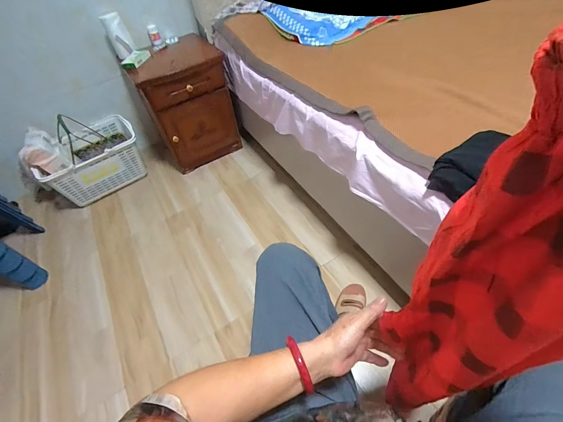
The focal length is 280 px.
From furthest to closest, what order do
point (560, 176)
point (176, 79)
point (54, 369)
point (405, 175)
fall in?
point (176, 79), point (54, 369), point (405, 175), point (560, 176)

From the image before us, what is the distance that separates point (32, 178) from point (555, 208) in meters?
1.509

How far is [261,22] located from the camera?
118.3cm

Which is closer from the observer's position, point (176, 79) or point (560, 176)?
point (560, 176)

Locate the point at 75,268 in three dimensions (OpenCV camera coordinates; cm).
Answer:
(-80.3, 22.5, 110.8)

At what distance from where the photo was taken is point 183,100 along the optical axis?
3.839 feet

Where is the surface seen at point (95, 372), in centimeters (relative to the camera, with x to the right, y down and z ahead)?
(-57.5, 50.0, 87.8)

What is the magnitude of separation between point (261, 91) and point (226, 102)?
0.320 m

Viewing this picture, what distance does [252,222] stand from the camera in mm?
1219

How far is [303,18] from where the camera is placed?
3.879 ft

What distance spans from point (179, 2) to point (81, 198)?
0.951m

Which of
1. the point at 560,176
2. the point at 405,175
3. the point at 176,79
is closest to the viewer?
the point at 560,176

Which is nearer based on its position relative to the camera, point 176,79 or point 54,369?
point 54,369

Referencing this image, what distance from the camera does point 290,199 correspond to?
49.34 inches

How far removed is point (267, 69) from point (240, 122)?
413mm

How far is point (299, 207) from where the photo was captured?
1.219 metres

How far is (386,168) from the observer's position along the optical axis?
2.294ft

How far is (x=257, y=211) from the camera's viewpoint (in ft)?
4.074

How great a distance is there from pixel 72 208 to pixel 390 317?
1.372 metres

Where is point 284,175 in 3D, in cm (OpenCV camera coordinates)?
(1.3, -16.4, 132.5)

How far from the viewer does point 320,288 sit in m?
0.607

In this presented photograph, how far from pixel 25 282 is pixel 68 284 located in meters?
0.146

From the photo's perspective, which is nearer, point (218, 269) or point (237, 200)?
point (218, 269)
